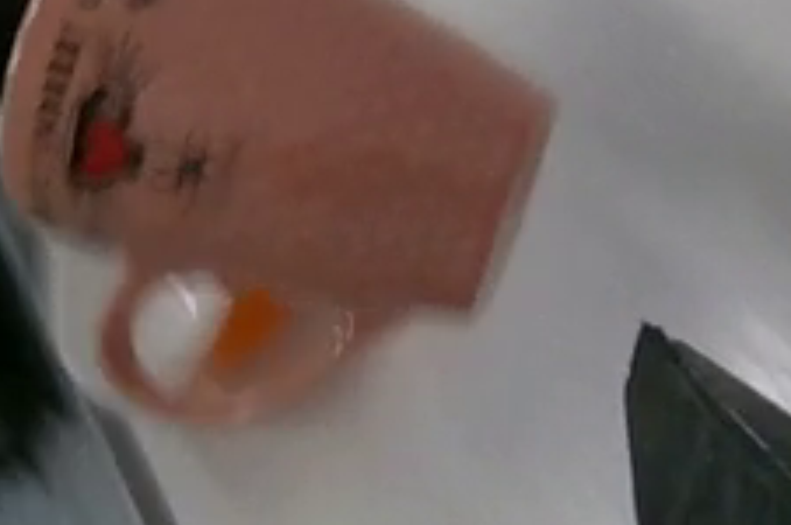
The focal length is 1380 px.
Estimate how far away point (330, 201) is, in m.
0.234
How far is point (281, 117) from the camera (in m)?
0.233
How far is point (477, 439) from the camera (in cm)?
42.8
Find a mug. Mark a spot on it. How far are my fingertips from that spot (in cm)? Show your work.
Where the fingertips would meet: pixel (303, 364), depth ~ 14.9 cm
Mug: pixel (236, 113), depth ~ 23.3 cm
Forward = object depth - fingertip depth = 23.3 - 14.9 = 8.4 cm
Right of the fingertips ~ -1.4 cm
Down from the fingertips ~ -3.2 cm
Distance = sqrt(forward**2 + right**2 + down**2) = sqrt(8.4**2 + (-1.4)**2 + (-3.2)**2) = 9.1 cm
